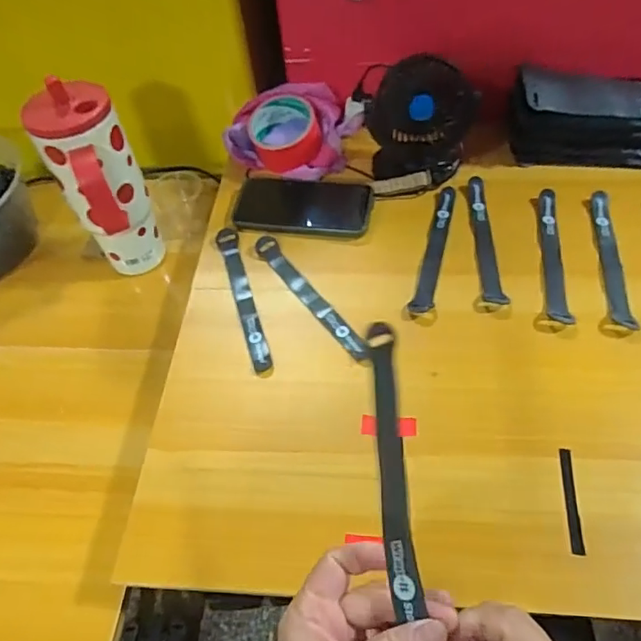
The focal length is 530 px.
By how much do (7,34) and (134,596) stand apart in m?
0.897

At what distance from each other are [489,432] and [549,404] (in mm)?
60

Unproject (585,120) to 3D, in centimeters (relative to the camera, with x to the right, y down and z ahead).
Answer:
(31.7, -23.9, 63.6)

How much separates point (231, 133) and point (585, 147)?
1.483ft

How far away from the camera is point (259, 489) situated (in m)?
0.466

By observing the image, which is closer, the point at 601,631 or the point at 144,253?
the point at 144,253

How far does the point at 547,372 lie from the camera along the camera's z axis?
499 millimetres

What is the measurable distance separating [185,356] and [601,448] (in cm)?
39.7

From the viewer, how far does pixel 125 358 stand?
0.588 m

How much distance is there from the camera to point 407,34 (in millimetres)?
704

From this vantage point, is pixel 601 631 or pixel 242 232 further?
pixel 601 631

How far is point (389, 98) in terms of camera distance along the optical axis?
2.057ft

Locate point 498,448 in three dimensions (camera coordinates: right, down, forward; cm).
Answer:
(16.0, 11.5, 47.7)

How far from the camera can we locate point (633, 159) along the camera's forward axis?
0.662 meters

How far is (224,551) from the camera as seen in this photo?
0.448 m

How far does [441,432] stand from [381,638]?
237 mm

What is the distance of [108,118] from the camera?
538 millimetres

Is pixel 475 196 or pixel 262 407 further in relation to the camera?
pixel 475 196

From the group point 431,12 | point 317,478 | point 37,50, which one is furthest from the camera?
point 37,50

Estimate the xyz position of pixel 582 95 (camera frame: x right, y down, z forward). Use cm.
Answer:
(31.4, -27.0, 63.8)

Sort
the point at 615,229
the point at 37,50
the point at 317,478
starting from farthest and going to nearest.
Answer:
the point at 37,50
the point at 615,229
the point at 317,478

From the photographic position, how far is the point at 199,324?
0.566 m

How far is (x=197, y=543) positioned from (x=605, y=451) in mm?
356
